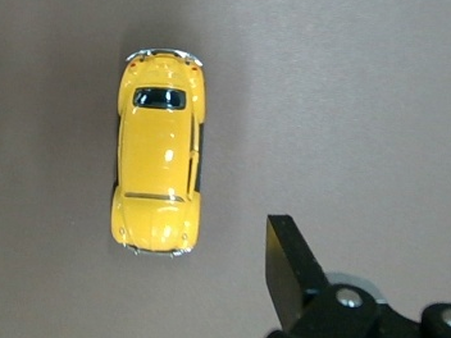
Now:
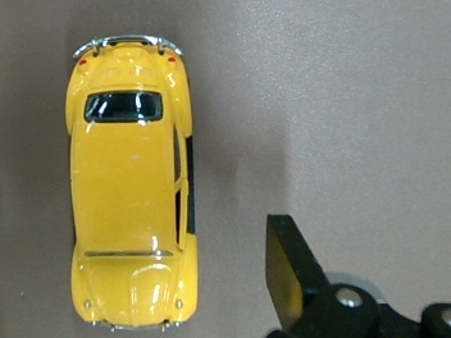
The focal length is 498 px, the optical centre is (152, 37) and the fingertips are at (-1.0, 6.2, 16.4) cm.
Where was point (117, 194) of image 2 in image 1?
[149, 157]
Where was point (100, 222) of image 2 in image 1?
[136, 176]
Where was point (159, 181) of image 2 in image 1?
[179, 152]
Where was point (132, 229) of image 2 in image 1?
[157, 181]
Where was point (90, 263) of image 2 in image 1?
[126, 201]
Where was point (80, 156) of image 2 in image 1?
[126, 131]
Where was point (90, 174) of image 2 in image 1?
[132, 144]
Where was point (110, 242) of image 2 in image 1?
[141, 189]
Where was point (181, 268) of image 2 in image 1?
[188, 212]
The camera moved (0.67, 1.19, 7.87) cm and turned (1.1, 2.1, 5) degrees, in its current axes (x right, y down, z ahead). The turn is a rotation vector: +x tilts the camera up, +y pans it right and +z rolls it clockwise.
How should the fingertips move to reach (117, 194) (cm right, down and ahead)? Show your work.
Same point in image 1: (149, 157)
Lens distortion: small
Corrected for the turn = (149, 157) rotated by (-1.1, -2.1, -5) degrees = (142, 168)
Shift in y = 168 − 194 = -26 px
Pixels from centre = 168 − 37 = 131 px
Depth = (focal length × move down − pixels from centre × move ahead) / shift = (498 × 1.19 − 131 × 7.87) / (-26) = (592.62 − 1030.97) / (-26) = -438.35 / (-26) = 16.9 cm
Right of the camera = (x − centre x) × depth / focal length = (117 − 152) × 16.9 / 498 = -1.2 cm
Down from the camera = (y − centre y) × depth / focal length = (194 − 37) × 16.9 / 498 = 5.3 cm
From the fingertips = (right, down, depth) − fingertips = (-1.2, 5.3, 16.9) − (-1.0, 6.2, 16.4) = (-0.2, -0.9, 0.5) cm
Would the fingertips close on that exact spot? yes
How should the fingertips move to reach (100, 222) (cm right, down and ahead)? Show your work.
Same point in image 1: (136, 176)
Lens distortion: small
Corrected for the turn = (136, 176) rotated by (-1.1, -2.1, -5) degrees = (130, 188)
Shift in y = 188 − 222 = -34 px
Pixels from centre = 188 − 37 = 151 px
Depth = (focal length × move down − pixels from centre × move ahead) / shift = (498 × 1.19 − 151 × 7.87) / (-34) = (592.62 − 1188.37) / (-34) = -595.75 / (-34) = 17.5 cm
Right of the camera = (x − centre x) × depth / focal length = (100 − 152) × 17.5 / 498 = -1.8 cm
Down from the camera = (y − centre y) × depth / focal length = (222 − 37) × 17.5 / 498 = 6.5 cm
From the fingertips = (right, down, depth) − fingertips = (-1.8, 6.5, 17.5) − (-1.0, 6.2, 16.4) = (-0.8, 0.3, 1.1) cm
Would the fingertips close on that exact spot? maybe
